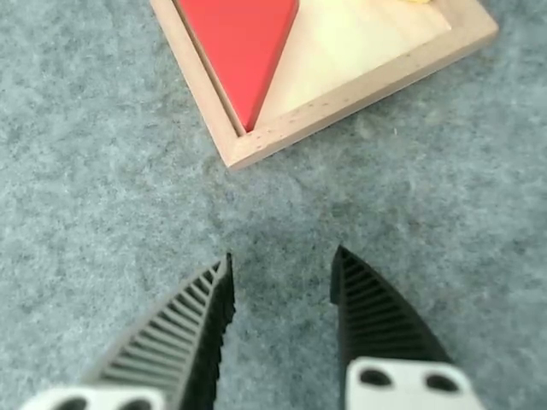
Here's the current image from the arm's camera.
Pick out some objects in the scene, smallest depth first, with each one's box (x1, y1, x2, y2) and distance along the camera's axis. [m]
red triangle block: [178, 0, 298, 132]; 0.143 m
wooden tray: [150, 0, 497, 168]; 0.145 m

